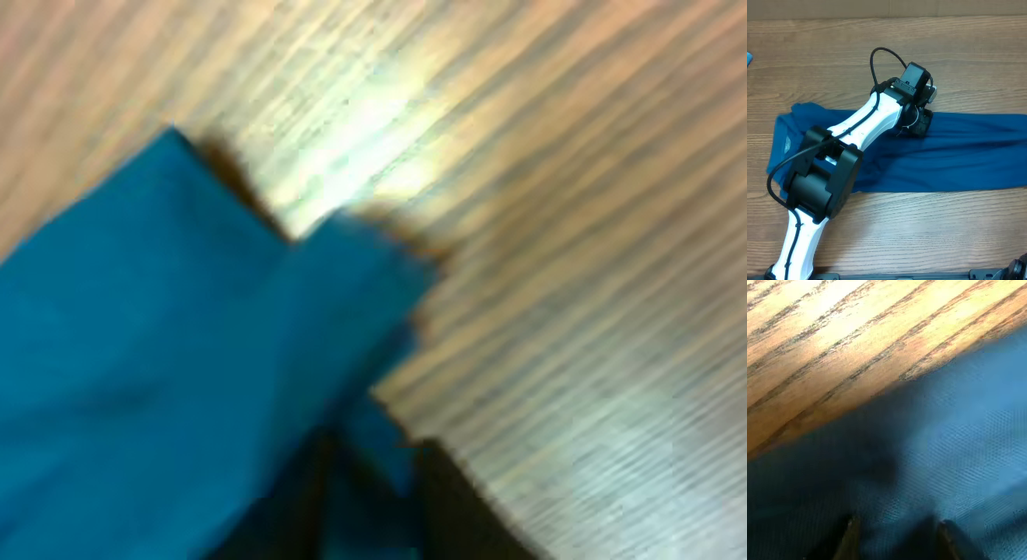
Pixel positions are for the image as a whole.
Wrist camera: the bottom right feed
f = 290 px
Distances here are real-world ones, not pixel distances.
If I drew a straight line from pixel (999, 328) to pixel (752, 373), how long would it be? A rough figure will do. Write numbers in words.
three inches

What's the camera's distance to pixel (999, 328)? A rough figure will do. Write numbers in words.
four inches

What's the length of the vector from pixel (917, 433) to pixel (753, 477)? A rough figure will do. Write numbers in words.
two inches

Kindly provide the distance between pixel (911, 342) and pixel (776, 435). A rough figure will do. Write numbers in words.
two inches

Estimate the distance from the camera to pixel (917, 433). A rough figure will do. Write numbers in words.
four inches

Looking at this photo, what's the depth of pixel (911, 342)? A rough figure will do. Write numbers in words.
four inches

